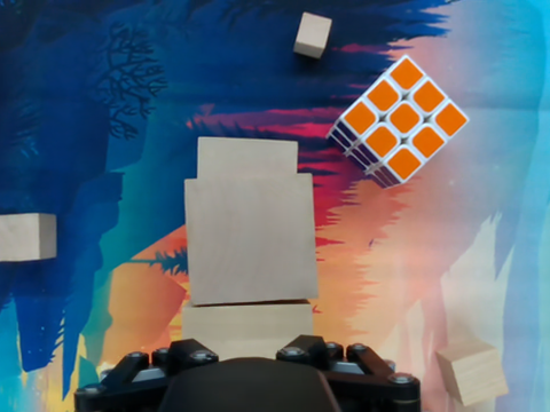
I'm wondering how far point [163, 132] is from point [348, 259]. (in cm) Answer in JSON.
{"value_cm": 15.6}
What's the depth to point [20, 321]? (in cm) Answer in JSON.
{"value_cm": 34.5}
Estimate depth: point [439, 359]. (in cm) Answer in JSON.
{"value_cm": 35.7}
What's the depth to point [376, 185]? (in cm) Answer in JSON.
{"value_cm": 36.3}
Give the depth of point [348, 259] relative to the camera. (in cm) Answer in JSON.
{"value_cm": 36.0}
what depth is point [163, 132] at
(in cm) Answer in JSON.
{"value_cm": 35.6}
